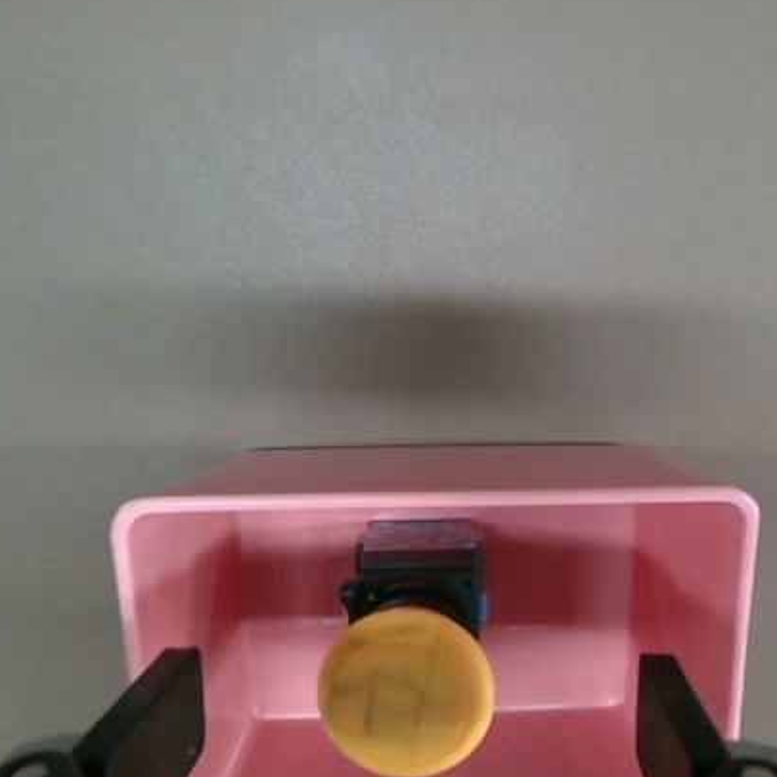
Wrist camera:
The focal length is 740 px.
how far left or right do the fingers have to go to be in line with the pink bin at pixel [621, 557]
right: 2.4 inches
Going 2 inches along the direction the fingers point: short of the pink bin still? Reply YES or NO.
YES
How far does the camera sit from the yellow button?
6.1 inches
